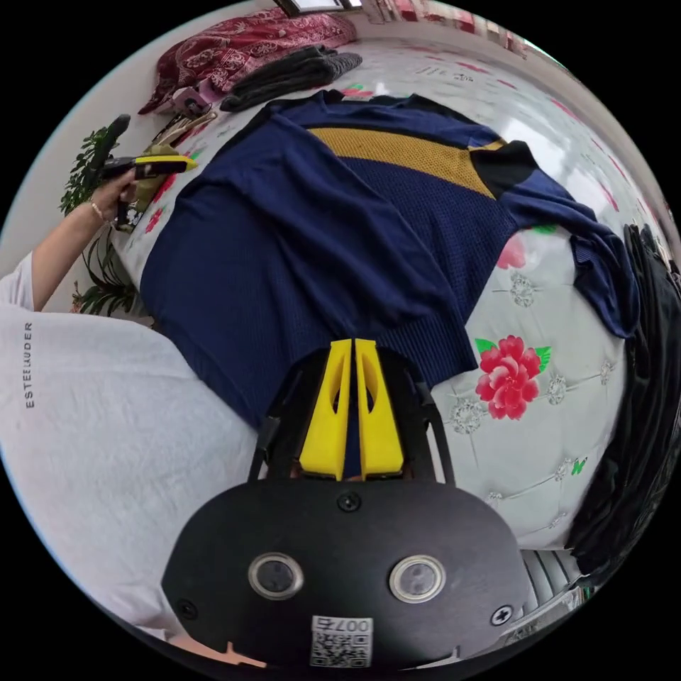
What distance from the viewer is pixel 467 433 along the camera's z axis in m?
0.191

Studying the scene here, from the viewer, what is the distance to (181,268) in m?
0.293

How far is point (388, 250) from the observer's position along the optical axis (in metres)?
0.200

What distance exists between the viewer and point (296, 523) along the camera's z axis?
39 millimetres

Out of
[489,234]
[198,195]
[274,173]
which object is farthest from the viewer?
[198,195]

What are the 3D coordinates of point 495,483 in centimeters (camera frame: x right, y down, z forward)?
(20.1, 17.7, 17.6)

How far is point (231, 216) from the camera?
0.266 meters

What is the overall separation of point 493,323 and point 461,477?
18.8 cm

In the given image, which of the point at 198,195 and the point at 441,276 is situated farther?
the point at 198,195

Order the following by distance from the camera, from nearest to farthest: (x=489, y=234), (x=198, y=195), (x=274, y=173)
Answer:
(x=489, y=234) → (x=274, y=173) → (x=198, y=195)

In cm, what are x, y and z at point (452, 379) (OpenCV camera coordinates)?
(12.2, 3.4, 19.9)

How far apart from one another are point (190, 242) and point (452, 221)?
44.5cm

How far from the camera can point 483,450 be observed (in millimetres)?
185

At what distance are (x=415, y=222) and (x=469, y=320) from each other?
0.433ft

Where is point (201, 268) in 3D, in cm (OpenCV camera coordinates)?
(-24.4, -13.7, 27.9)

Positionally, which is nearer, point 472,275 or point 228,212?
point 472,275

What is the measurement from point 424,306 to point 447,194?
0.162 metres

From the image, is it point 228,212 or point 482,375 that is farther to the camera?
point 228,212

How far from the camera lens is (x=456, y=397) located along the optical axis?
0.197 meters

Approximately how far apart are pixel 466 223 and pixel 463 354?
0.159m

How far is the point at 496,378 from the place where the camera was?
18.7 cm

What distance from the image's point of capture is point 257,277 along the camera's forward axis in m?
0.248

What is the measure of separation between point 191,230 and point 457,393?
52.7 centimetres
